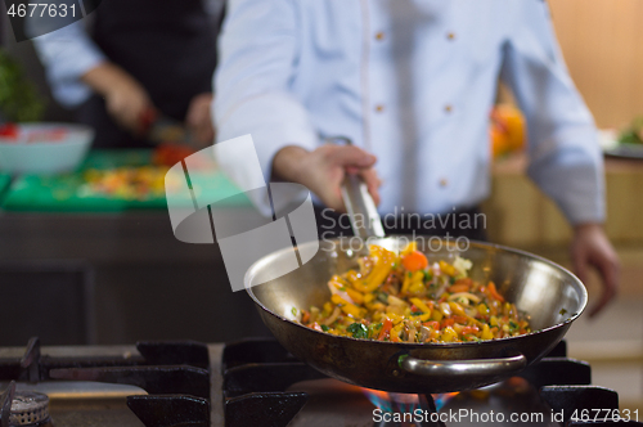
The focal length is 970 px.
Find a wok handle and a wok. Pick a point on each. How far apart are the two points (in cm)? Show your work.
Wok handle: at (464, 367), depth ≈ 91.6 cm
Wok: at (401, 358), depth ≈ 95.0 cm
Gap across the image ≈ 5.6 cm
Depth gap = 95.0 − 91.6 = 3.4 cm
Distance = √(gap across the image² + depth gap²) = √(5.6² + 3.4²) = 6.6 cm
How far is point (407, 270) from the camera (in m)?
1.18
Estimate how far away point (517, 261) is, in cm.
118.2
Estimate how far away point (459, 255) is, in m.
1.23
